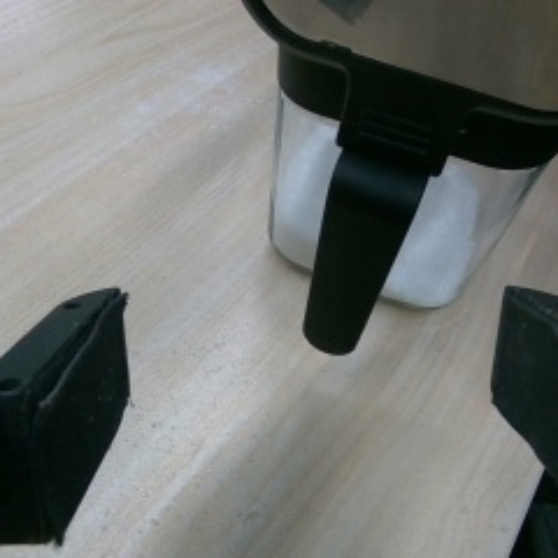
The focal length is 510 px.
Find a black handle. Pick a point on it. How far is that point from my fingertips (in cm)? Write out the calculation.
Where the fingertips would meet: pixel (315, 312), depth ≈ 11.4 cm
Black handle: pixel (375, 187), depth ≈ 10.0 cm
Ahead = object depth − fingertip depth = 10.0 − 11.4 = -1.4 cm
Right of the fingertips ≈ 1.1 cm
Down from the fingertips ≈ -2.6 cm
Straight-line distance = √(ahead² + right² + down²) = √((-1.4)² + 1.1² + (-2.6)²) = 3.2 cm
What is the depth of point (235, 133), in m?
0.22
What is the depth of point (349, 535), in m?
0.13
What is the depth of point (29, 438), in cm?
6.3
